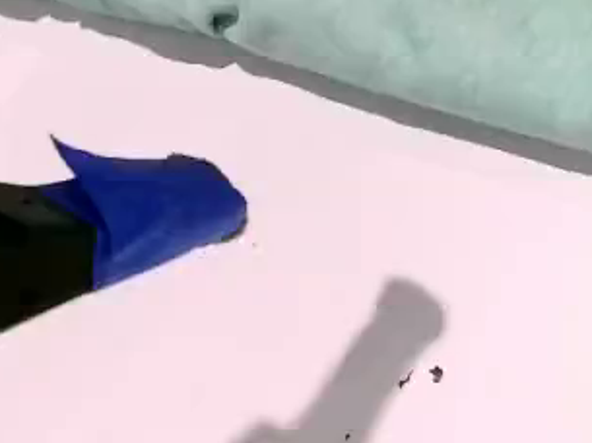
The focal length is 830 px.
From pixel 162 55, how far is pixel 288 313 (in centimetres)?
8.2

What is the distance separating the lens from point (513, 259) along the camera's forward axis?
0.532 ft

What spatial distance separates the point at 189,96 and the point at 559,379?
0.113m

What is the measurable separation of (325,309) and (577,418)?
5.5 cm

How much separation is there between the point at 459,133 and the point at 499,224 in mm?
24

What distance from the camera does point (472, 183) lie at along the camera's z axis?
0.169 metres

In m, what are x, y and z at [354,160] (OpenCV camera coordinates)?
(0.013, -0.015, 0.182)

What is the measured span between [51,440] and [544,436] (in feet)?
0.369

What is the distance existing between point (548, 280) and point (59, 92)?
0.453ft

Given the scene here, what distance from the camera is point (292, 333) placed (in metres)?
0.179

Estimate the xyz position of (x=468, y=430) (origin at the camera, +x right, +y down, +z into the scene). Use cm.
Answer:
(3.3, 4.4, 15.9)

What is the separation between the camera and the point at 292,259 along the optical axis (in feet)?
0.601

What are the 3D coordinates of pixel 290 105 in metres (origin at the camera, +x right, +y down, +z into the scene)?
(-0.001, -0.029, 0.193)

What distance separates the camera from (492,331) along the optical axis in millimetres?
161

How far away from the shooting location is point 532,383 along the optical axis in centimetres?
15.6

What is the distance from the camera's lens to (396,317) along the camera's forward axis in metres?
0.170

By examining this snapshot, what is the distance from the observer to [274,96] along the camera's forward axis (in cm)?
19.5

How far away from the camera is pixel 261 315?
183 mm
